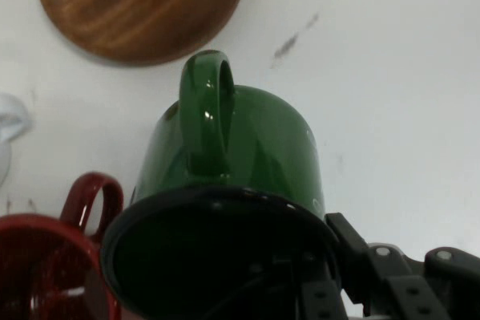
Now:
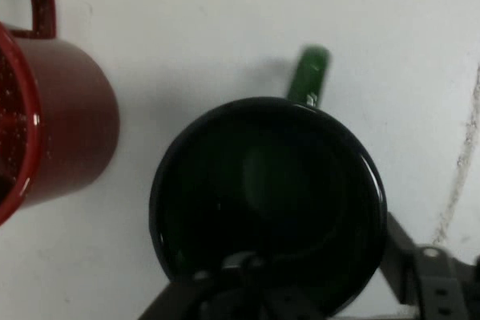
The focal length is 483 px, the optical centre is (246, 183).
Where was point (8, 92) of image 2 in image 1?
[63, 272]
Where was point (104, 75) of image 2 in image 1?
hidden
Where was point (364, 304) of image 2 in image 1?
out of view
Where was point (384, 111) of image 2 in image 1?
out of view
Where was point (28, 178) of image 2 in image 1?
out of view
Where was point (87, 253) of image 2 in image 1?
out of view
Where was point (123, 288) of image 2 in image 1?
out of view
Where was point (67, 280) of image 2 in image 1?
out of view
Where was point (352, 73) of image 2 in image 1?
hidden
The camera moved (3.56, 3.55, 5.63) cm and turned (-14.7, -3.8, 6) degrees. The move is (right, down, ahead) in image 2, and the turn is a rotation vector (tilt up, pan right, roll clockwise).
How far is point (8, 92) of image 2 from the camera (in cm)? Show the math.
In image 1: (63, 272)
Lens distortion: small
Corrected for the turn = (63, 272) rotated by (14.7, 3.8, -6) degrees = (105, 163)
Disparity in x = 105 - 8 = 97 px
Pixels from centre = 105 - 246 = -141 px
Depth = (focal length * move right - pixels from centre * move ahead) / disparity = (483 * 3.56 - (-141) * 5.63) / 97 = (1719.48 - (-793.83)) / 97 = 2513.31 / 97 = 25.9 cm
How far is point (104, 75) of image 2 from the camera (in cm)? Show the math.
In image 1: hidden, so can't triangulate
Depth by eye ~ 25.2 cm
